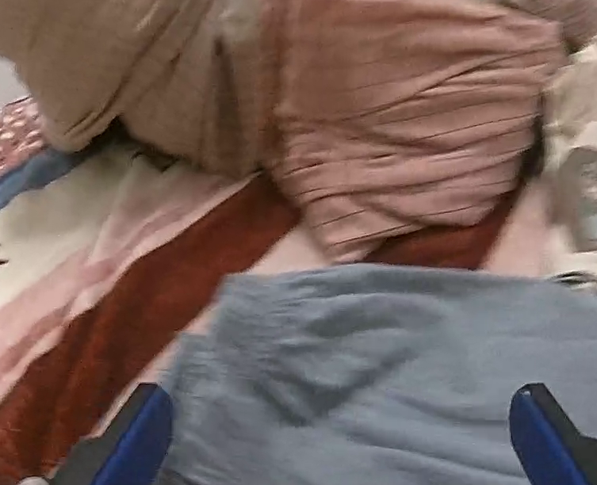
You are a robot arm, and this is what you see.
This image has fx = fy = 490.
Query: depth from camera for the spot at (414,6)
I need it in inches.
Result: Approx. 12.1 in.
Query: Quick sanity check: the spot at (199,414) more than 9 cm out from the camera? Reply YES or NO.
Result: YES.
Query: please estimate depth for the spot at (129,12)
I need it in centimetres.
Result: Approx. 30.0 cm.
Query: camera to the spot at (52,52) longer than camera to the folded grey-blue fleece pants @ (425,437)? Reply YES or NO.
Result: YES.
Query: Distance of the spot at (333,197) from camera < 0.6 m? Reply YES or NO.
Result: YES.
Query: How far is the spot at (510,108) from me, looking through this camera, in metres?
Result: Approx. 0.346 m.
